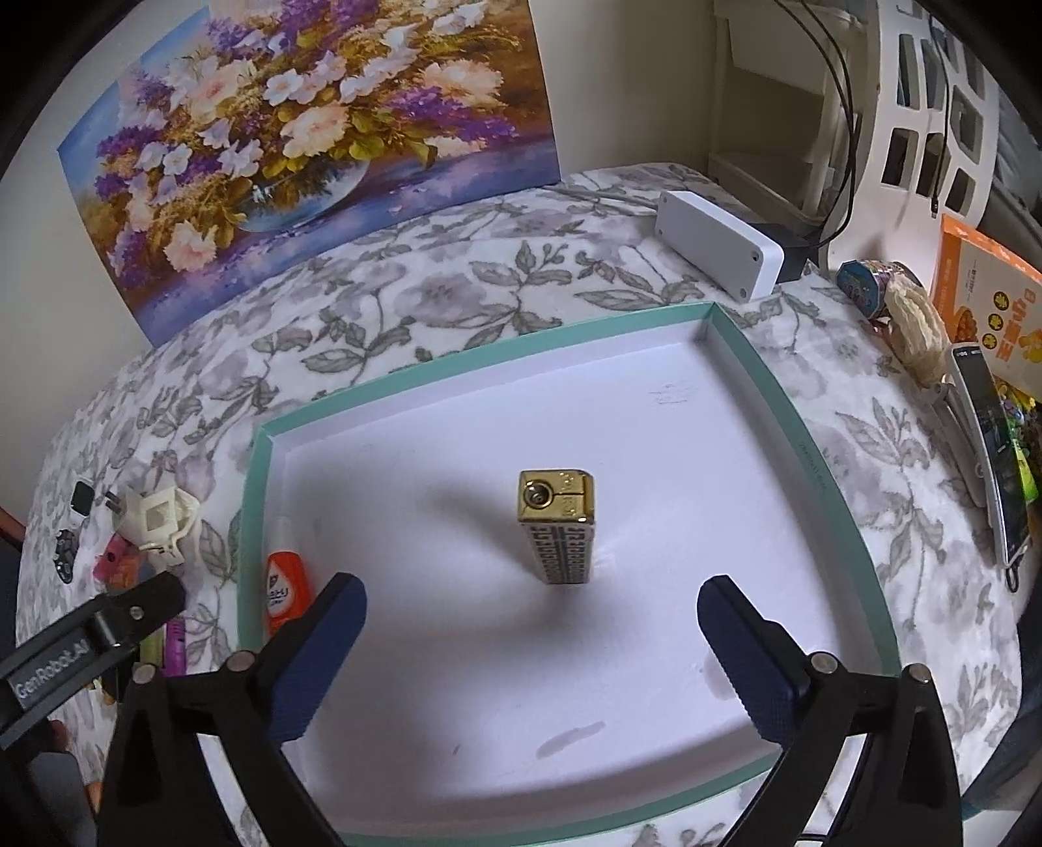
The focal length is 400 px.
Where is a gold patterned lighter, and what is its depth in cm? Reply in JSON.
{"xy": [555, 501], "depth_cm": 10.5}
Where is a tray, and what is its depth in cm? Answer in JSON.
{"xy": [493, 707], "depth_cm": 14.8}
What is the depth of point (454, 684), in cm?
15.4
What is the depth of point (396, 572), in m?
0.18
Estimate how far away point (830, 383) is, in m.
0.21
